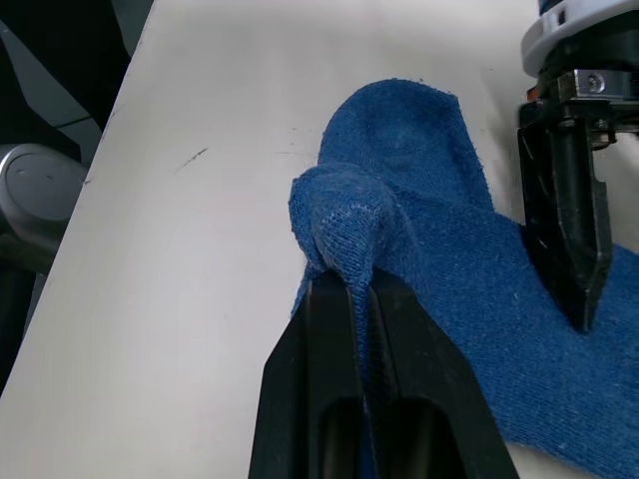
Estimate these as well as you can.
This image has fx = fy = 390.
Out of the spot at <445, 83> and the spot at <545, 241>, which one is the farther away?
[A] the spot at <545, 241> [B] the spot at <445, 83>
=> [B] the spot at <445, 83>
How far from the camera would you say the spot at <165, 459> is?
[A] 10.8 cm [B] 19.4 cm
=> [A] 10.8 cm
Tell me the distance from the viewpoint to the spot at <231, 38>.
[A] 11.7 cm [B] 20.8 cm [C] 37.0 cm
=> [B] 20.8 cm
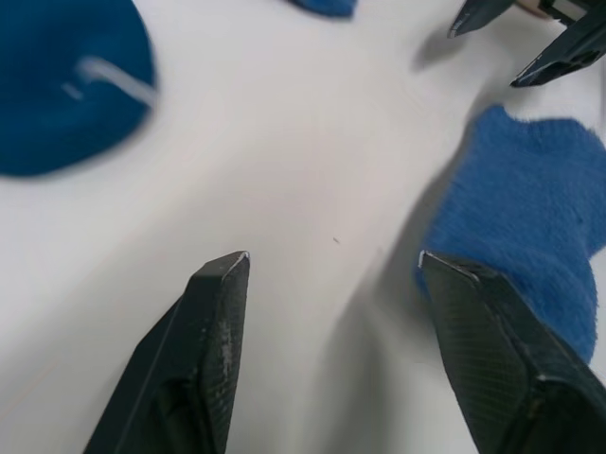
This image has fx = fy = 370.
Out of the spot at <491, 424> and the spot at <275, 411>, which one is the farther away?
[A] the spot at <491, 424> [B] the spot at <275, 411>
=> [B] the spot at <275, 411>
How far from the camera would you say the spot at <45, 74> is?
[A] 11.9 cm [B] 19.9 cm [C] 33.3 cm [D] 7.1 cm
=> [A] 11.9 cm
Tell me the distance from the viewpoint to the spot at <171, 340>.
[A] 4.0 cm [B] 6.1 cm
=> [B] 6.1 cm
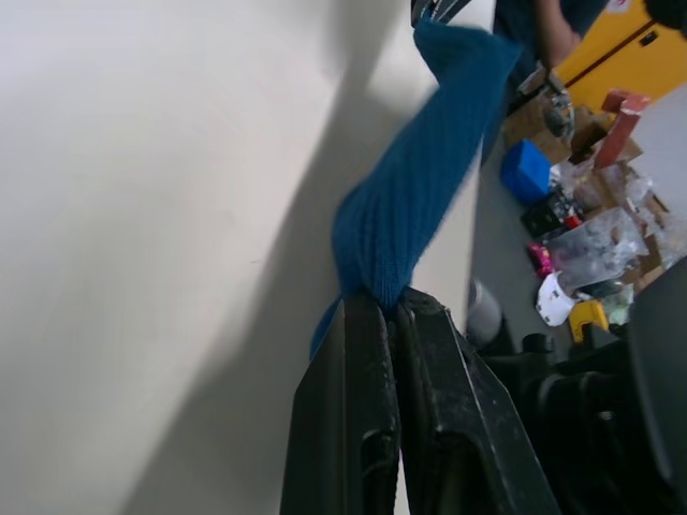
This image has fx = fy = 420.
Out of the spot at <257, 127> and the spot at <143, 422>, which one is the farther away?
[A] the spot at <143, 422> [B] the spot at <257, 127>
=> [B] the spot at <257, 127>
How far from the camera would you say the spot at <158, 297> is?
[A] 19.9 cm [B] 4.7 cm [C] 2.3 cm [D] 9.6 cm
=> [D] 9.6 cm
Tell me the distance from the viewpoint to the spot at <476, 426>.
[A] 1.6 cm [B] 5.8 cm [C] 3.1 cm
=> [B] 5.8 cm
